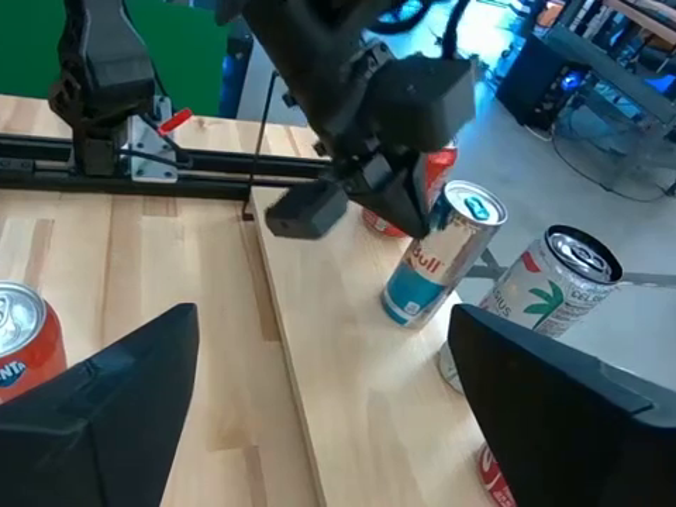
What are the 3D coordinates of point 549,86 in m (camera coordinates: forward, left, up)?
(3.059, -1.352, 1.074)

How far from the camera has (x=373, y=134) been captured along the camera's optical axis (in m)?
0.288

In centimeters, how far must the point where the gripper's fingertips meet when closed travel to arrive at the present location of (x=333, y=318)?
30.8

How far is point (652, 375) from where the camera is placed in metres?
1.849

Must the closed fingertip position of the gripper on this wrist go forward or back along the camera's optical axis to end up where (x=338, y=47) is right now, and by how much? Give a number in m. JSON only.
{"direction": "forward", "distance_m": 0.158}

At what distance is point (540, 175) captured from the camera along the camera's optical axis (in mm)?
2804

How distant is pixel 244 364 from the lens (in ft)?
1.323

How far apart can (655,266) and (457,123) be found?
2.644 m

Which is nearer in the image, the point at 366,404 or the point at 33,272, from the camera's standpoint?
the point at 366,404

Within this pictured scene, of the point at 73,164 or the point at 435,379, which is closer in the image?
the point at 435,379

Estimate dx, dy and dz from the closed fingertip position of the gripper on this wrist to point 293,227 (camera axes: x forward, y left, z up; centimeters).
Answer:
(16.6, 2.7, 3.3)

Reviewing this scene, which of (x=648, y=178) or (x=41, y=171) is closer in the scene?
(x=41, y=171)

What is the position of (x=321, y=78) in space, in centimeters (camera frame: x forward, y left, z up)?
(27.2, 1.0, 10.5)

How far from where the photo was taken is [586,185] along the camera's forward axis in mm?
2889

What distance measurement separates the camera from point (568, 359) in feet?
0.263

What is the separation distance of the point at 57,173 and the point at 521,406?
1.710ft

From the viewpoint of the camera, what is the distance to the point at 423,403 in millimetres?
382

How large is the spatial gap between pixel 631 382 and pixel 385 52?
0.860 feet

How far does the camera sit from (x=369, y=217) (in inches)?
20.21

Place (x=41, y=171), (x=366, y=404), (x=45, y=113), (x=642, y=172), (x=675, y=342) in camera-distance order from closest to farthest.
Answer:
(x=366, y=404) → (x=41, y=171) → (x=45, y=113) → (x=675, y=342) → (x=642, y=172)

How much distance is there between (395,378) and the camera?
39.1 cm

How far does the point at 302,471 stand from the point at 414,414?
0.099 metres

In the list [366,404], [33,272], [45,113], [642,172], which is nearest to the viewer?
[366,404]

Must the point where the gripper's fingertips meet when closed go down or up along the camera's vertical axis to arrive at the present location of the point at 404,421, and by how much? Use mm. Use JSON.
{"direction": "down", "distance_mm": 114}

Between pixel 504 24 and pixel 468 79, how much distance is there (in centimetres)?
441.2

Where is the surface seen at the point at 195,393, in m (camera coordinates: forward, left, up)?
(0.369, 0.118, -0.116)

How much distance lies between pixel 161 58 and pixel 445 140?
1.309m
